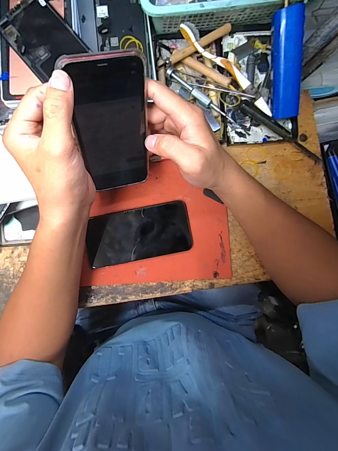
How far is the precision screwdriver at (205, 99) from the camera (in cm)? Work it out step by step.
Opposite edges: (166, 70), (234, 124)
True span across the view ~ 13.0 cm
Span in pixels = sqrt((234 - 166)**2 + (124 - 70)**2) = 87 px
Focal length ~ 240 px
Distance = focal length * true span / span in pixels = 240 * 13.0 / 87 = 35.9 cm
